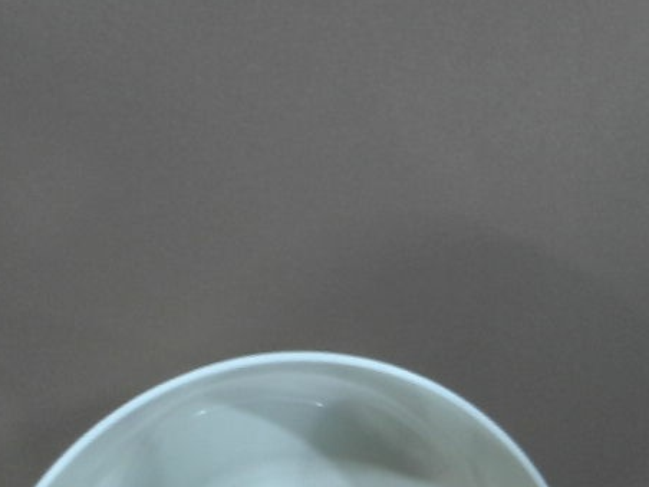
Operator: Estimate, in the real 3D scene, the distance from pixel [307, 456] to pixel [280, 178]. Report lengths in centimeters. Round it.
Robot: 7 centimetres
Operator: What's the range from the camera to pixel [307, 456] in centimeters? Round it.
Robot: 16 centimetres
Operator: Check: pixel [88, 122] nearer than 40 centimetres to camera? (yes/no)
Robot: Yes
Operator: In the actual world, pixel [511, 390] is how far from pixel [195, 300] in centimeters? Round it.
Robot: 9 centimetres
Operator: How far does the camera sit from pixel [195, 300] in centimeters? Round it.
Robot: 16 centimetres
